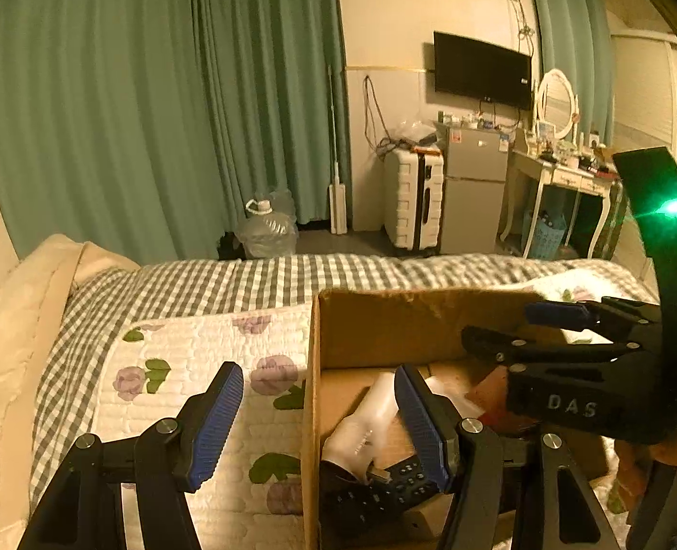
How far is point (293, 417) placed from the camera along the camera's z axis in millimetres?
245

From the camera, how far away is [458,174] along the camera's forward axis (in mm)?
1484

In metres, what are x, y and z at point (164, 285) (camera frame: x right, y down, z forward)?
(-0.256, 0.013, 0.384)

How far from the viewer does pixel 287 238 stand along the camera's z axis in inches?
58.20

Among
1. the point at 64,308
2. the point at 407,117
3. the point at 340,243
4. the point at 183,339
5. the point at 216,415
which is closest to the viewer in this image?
the point at 216,415

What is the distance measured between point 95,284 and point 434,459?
1.913 ft

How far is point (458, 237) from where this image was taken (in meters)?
1.69

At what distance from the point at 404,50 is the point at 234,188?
59.06 inches

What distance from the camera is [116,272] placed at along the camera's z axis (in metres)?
0.46

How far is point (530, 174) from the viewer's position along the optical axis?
149.3 centimetres

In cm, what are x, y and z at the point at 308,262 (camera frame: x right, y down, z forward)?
(-4.3, -1.8, 43.0)

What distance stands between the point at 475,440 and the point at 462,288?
0.578 feet

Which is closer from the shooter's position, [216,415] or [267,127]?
[216,415]

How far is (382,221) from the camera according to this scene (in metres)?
2.08

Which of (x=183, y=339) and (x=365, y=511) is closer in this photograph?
(x=365, y=511)

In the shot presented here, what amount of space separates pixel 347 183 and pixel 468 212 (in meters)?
0.83

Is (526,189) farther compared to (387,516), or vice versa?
(526,189)

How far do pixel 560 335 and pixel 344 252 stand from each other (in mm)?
1710

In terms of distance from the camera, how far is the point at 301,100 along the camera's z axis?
1.70 m

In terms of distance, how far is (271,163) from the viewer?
1898mm

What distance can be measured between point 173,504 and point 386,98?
1.99m

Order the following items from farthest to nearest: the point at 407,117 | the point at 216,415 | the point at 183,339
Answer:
the point at 407,117 > the point at 183,339 > the point at 216,415

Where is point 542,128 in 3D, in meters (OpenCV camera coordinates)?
(1.400, -1.004, 1.479)
